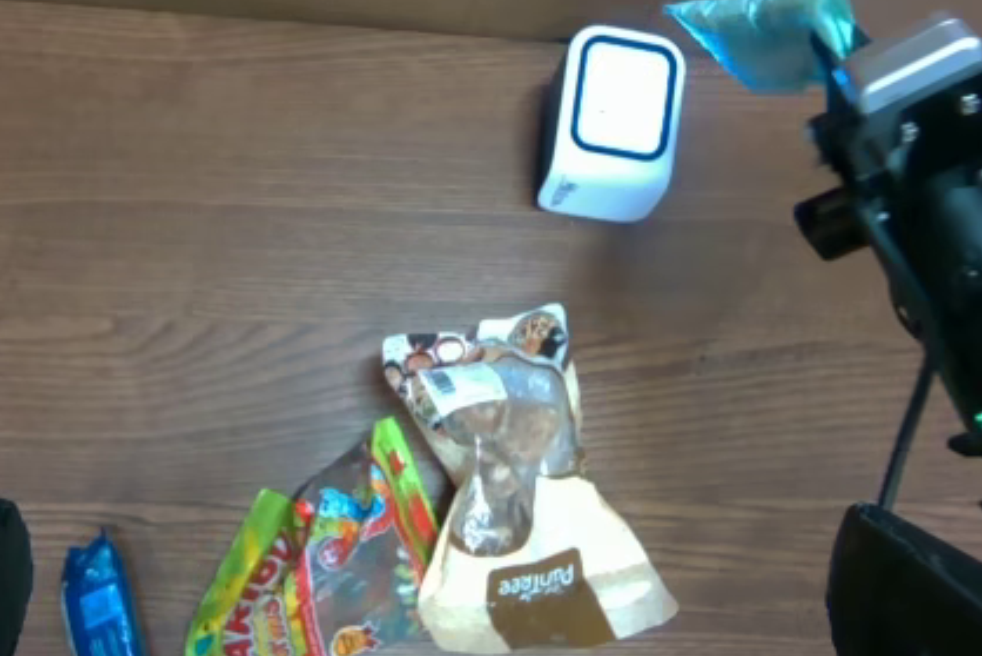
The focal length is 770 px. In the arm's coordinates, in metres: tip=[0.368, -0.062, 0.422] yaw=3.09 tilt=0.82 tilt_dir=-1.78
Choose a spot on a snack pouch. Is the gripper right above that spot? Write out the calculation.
Snack pouch: at (541, 577)
Spot straight below the gripper: (311, 548)
Offset right in the image ≈ 0.144 m
Offset up in the image ≈ -0.016 m
Image right, in the arm's axes = (cos(yaw), sin(yaw)) = (cos(3.09), sin(3.09)) = (-0.999, 0.052)
Image up, in the arm's axes = (-sin(yaw), cos(yaw)) = (-0.052, -0.999)
Move = offset right × image right + offset up × image up = 0.144 × (-0.999, 0.052) + (-0.016) × (-0.052, -0.999) = (-0.143, 0.023) m
Goal = tip + move = (0.368, -0.062) + (-0.143, 0.023) = (0.225, -0.039) m
Length of the move = √((-0.143)² + 0.023²) = 0.145 m
Lined up (within 0.02 m)? 0.145 ≥ 0.02, so no
